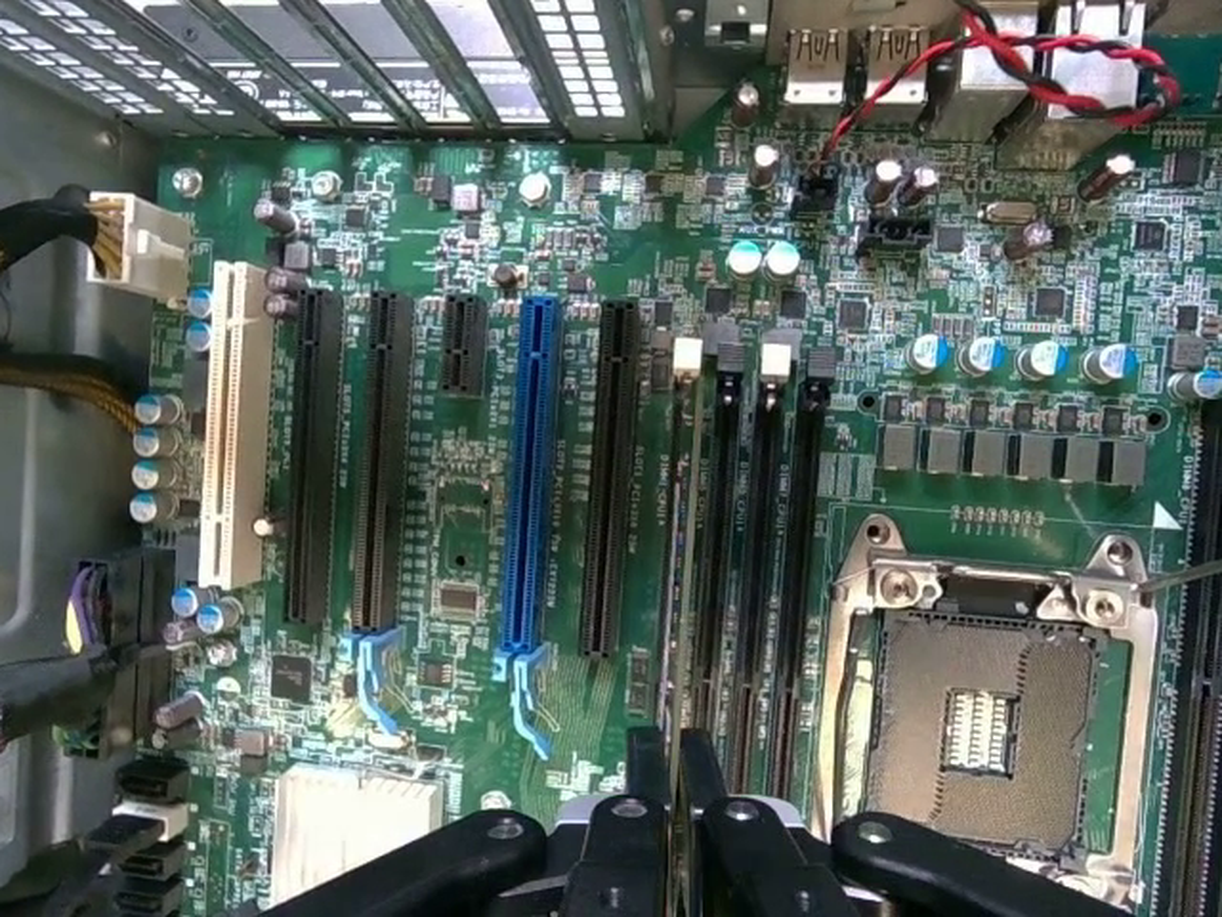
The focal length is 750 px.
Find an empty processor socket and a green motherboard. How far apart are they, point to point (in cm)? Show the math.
Empty processor socket: at (984, 707), depth: about 18.4 cm
Green motherboard: at (461, 556), depth: about 20.3 cm
Difference in the image plane: about 13.7 cm
Depth difference = 20.3 - 18.4 = 1.9 cm
Straight-line distance = sqrt(difference in the image plane^2 + depth difference^2) = sqrt(13.7^2 + 1.9^2) = 13.8 cm
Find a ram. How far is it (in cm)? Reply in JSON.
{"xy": [676, 575], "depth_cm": 19.3}
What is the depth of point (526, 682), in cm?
18.8
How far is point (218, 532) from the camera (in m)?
0.197
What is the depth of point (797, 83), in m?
0.172
